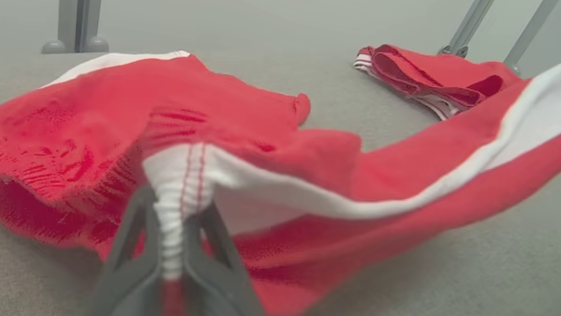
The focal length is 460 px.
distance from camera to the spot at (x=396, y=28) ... 115.3cm
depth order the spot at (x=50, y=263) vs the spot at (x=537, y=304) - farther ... the spot at (x=537, y=304)
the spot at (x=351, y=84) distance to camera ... 52.5cm
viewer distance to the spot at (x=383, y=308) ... 27.3cm
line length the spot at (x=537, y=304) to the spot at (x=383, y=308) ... 12.3cm
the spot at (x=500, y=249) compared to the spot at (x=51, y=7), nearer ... the spot at (x=500, y=249)
